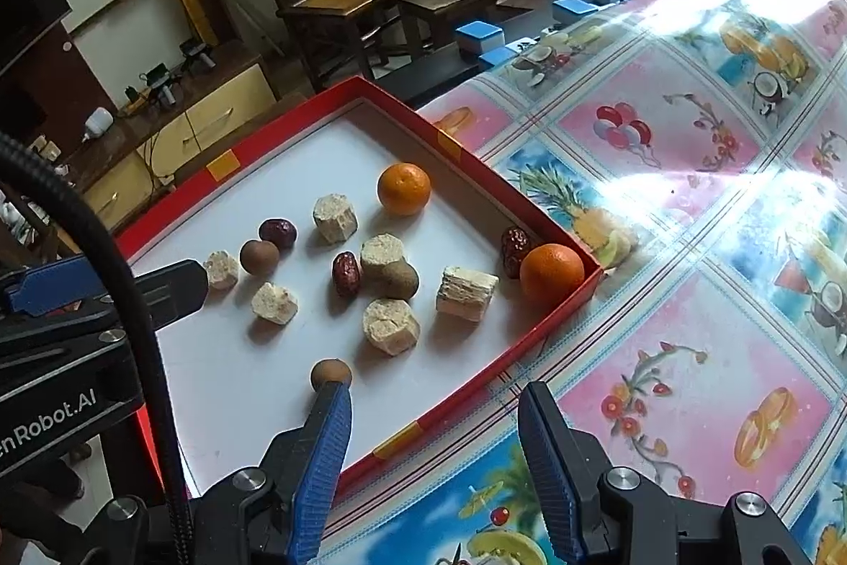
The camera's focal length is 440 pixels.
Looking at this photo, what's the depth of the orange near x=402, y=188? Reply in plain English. Measured from the camera, the orange near x=402, y=188 is 26.7cm away.
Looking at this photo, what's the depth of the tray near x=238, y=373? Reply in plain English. Measured from the camera, the tray near x=238, y=373 is 24.8cm away.
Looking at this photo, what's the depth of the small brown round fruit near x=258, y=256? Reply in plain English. Measured from the camera, the small brown round fruit near x=258, y=256 is 26.8cm away.
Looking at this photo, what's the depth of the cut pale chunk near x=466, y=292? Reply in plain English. Measured from the camera, the cut pale chunk near x=466, y=292 is 22.7cm away.
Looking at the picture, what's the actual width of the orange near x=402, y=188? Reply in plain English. The breadth of the orange near x=402, y=188 is about 3.3cm.
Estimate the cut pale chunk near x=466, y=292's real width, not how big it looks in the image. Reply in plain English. Width-wise, the cut pale chunk near x=466, y=292 comes in at 2.8cm.
